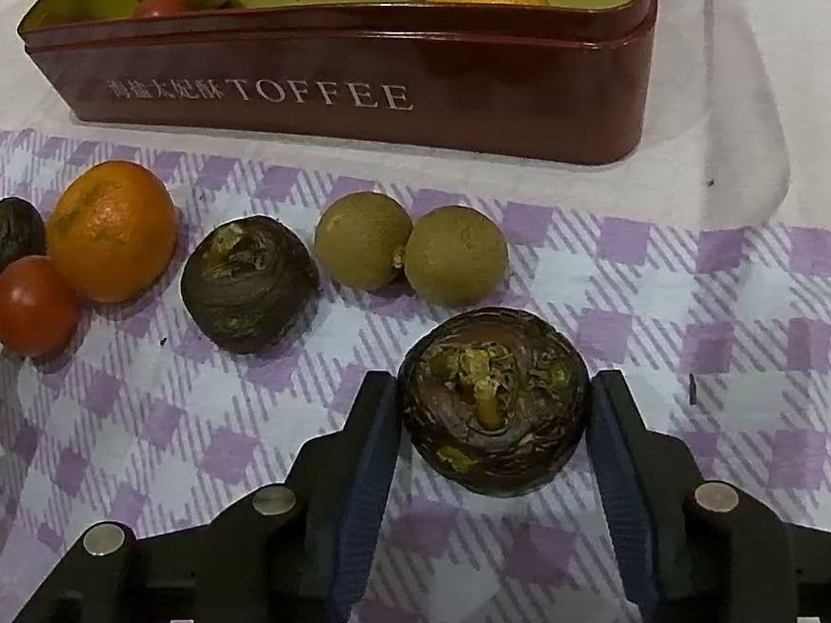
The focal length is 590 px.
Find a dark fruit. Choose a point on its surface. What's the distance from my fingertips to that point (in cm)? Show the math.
Where the fingertips would meet: pixel (495, 399), depth ≈ 12.9 cm
Dark fruit: pixel (492, 388), depth ≈ 10.7 cm
Forward = object depth - fingertip depth = 10.7 - 12.9 = -2.2 cm
Right of the fingertips ≈ -0.1 cm
Down from the fingertips ≈ -0.9 cm
Straight-line distance = √(forward² + right² + down²) = √((-2.2)² + (-0.1)² + (-0.9)²) = 2.4 cm
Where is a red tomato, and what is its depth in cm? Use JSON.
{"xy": [30, 306], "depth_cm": 13.2}
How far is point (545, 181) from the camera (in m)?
0.158
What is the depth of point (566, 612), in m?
0.103
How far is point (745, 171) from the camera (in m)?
0.148
